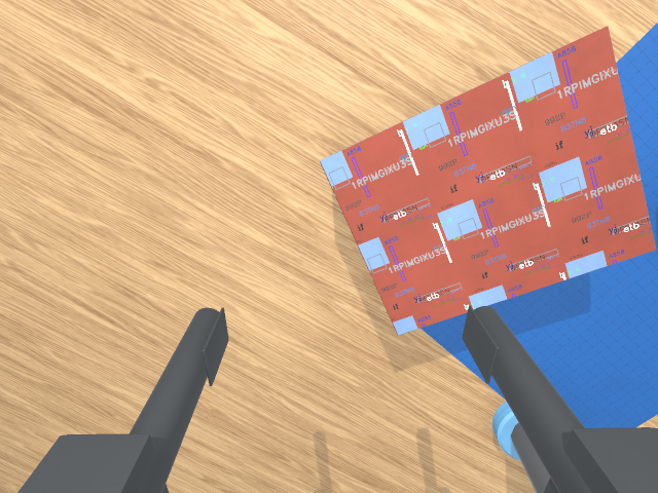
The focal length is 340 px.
the surface at <124, 120>/the surface at <615, 0> farther from lens = the surface at <124, 120>
depth to the surface at <409, 148> = 0.263 metres
farther from viewpoint the surface at <6, 87> vs the box seen at <498, 188> = the surface at <6, 87>
